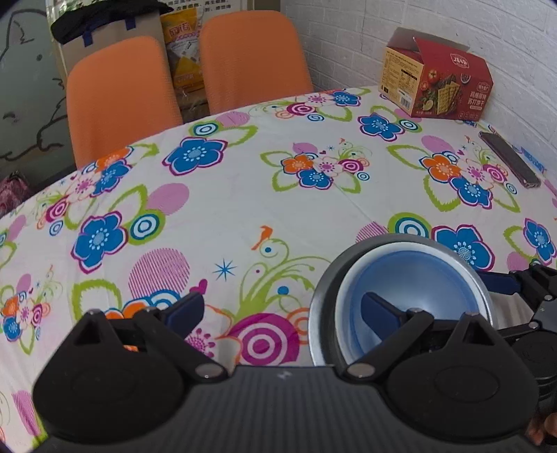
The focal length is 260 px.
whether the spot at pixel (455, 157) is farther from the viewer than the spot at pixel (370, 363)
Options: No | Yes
Yes
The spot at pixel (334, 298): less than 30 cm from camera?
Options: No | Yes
Yes
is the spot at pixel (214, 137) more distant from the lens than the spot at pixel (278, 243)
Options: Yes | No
Yes
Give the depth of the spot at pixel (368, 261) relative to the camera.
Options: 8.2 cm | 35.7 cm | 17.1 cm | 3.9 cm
17.1 cm
